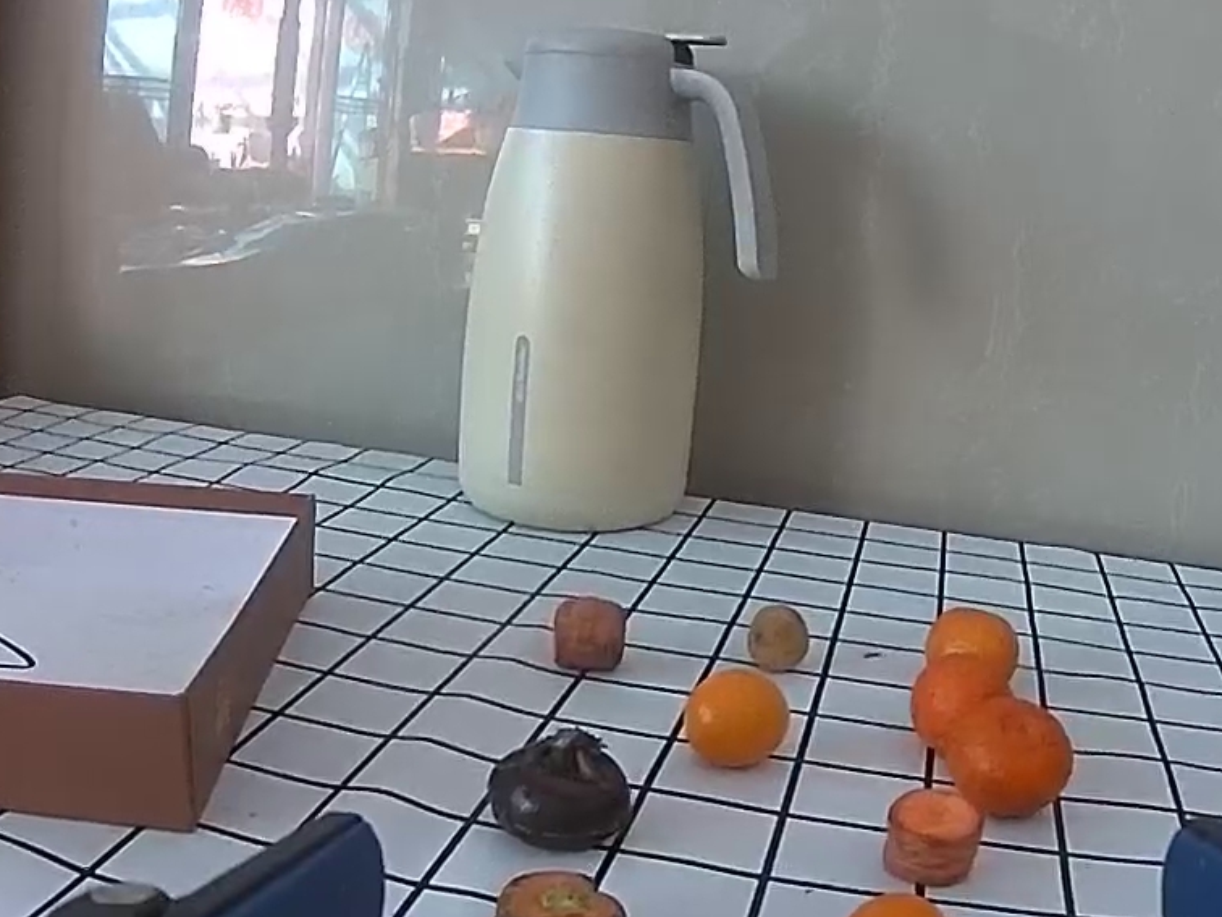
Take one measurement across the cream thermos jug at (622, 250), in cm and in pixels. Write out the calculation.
True size: about 26.9 cm
Edge pixels: (596, 532), (643, 31)
Apparent size = sqrt((643 - 596)^2 + (532 - 31)^2) = 503 px
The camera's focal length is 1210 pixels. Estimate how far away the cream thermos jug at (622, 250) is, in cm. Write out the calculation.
Distance = focal length * true size / apparent size = 1210 * 26.9 / 503 = 64.7 cm
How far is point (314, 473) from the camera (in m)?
0.704
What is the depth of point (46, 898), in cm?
28.4
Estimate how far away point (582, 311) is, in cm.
61.7
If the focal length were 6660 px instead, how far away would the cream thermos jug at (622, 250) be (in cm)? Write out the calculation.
Distance = focal length * true size / apparent size = 6660 * 26.9 / 503 = 356.2 cm
